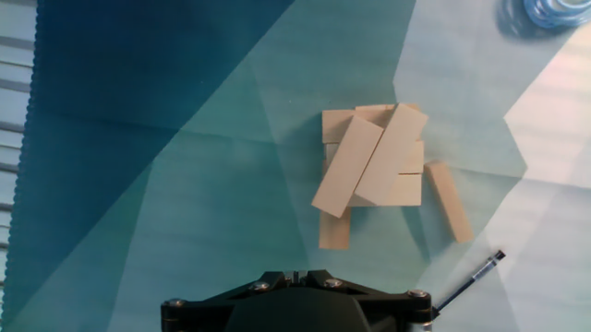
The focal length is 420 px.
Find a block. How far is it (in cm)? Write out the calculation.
Pixel: (440, 178)
Opposite edges: (433, 161), (466, 240)
Size in pixels = √((466 − 433)² + (240 − 161)²) = 86 px
Real size ≈ 7.8 cm
Distance from the camera = focal length × real size ÷ size in pixels = 420 × 7.8 ÷ 86 = 38.1 cm
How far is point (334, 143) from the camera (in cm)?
32.6
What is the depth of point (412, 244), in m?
0.41
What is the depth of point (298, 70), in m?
0.39
